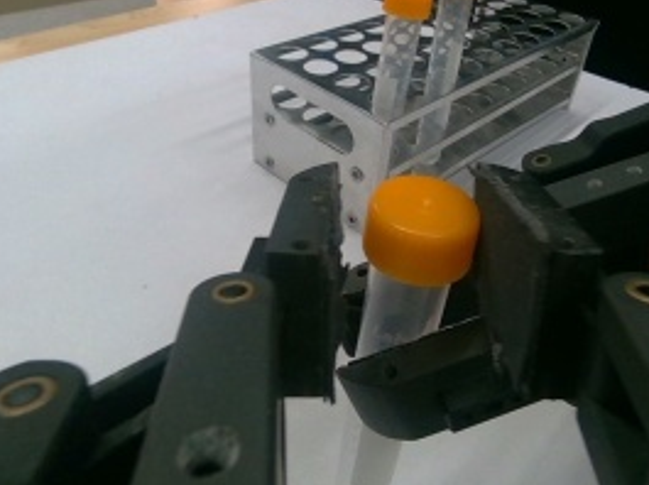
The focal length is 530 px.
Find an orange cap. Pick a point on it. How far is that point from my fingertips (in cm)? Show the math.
Where the fingertips would meet: at (399, 210), depth ≈ 11.2 cm
Orange cap: at (422, 214), depth ≈ 9.9 cm
Ahead = object depth - fingertip depth = 9.9 - 11.2 = -1.3 cm
Right of the fingertips ≈ 0.3 cm
Down from the fingertips ≈ 0.1 cm
Distance = sqrt(ahead^2 + right^2 + down^2) = sqrt((-1.3)^2 + 0.3^2 + 0.1^2) = 1.3 cm
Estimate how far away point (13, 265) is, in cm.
25.7
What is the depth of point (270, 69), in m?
0.29
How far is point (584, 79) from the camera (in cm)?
47.2
